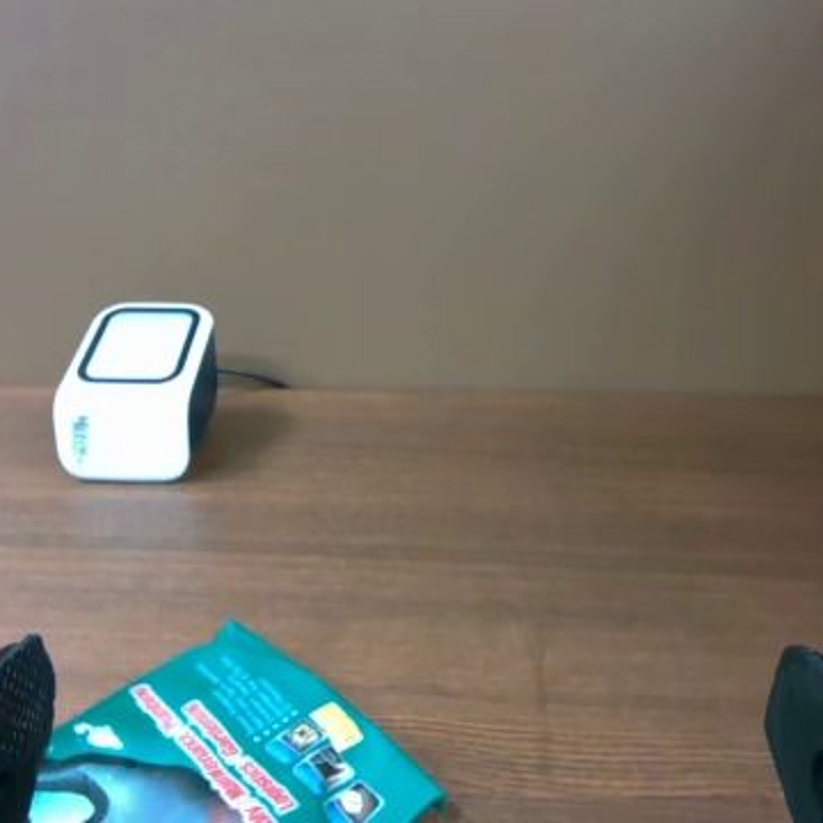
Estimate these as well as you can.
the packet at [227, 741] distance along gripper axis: 5.2 in.
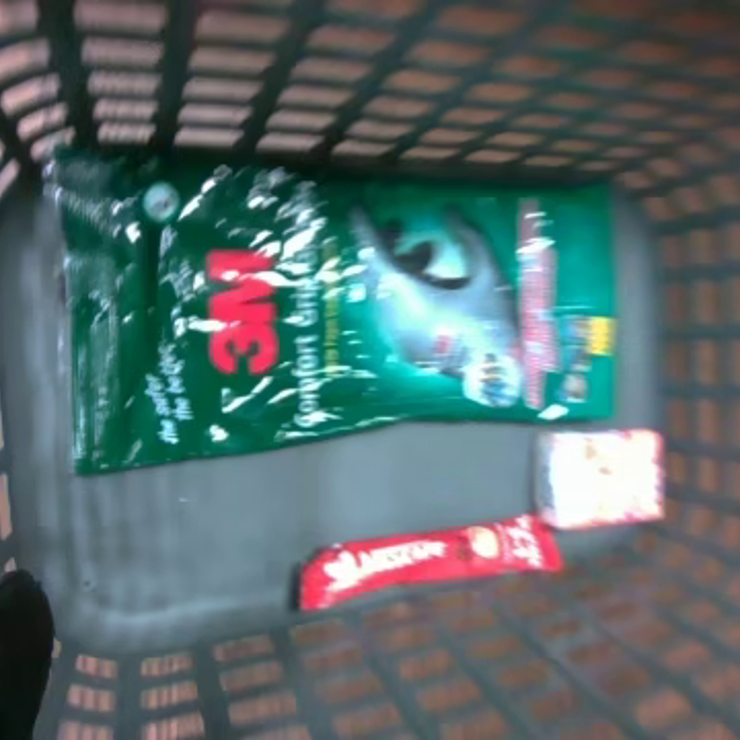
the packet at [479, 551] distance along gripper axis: 8.4 in.
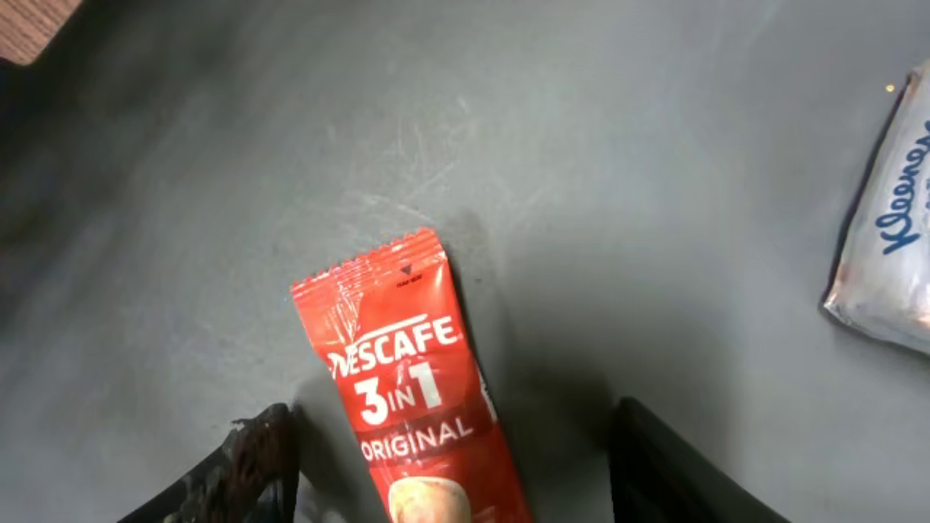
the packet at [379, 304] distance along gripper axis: 0.4 in.
